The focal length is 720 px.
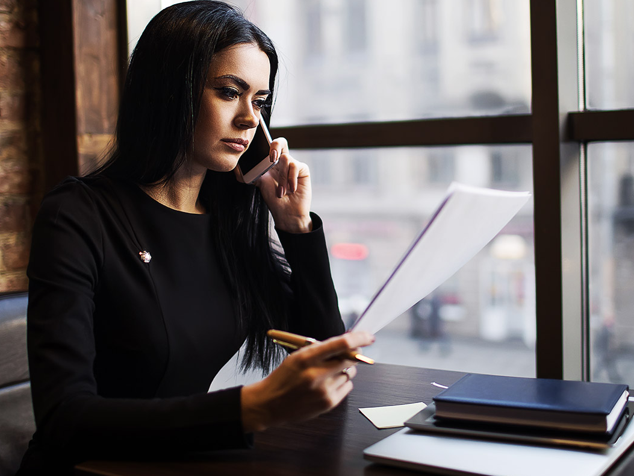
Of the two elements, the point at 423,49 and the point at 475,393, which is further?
the point at 423,49

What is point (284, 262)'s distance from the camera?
4.93 feet

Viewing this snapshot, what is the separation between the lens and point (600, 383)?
3.21 feet

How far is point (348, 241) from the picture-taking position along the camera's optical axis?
2.22 metres

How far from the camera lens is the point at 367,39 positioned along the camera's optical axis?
203cm

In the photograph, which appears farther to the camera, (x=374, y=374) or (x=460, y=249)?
(x=374, y=374)

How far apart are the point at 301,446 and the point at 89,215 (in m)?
0.53

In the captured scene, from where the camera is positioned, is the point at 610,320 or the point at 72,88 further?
the point at 72,88

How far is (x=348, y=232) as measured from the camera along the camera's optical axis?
7.13ft

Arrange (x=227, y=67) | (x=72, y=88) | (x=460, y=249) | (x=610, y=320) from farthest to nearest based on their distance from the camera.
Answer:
(x=72, y=88) > (x=610, y=320) > (x=227, y=67) > (x=460, y=249)

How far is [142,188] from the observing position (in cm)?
134

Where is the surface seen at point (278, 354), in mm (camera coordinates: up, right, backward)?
(-234, -77, -1439)

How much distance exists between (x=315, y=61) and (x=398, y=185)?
1.45ft

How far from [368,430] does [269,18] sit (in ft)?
5.00

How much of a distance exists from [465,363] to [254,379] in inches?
26.3

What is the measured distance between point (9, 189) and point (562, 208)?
60.0 inches

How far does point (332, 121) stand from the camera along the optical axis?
2.07 metres

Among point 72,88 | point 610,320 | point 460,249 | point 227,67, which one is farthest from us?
point 72,88

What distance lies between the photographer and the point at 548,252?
60.9 inches

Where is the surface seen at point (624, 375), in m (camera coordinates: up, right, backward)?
(-0.32, 0.71, -1.64)

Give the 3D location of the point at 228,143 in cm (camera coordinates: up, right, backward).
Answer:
(17, -16, -131)

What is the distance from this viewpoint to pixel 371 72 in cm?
199

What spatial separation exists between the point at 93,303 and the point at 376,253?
1.19 m
